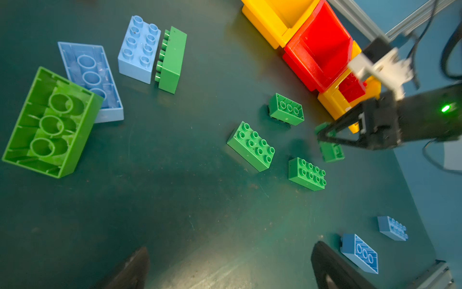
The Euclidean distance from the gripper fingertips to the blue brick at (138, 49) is 20.3 centimeters.
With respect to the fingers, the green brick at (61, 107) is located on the left.
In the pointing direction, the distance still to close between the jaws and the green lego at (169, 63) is 13.7 centimeters.
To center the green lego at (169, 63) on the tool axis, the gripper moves 6.0 centimeters left and 9.5 centimeters up.
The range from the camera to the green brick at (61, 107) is 11.7 centimeters.
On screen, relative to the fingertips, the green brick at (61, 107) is higher.
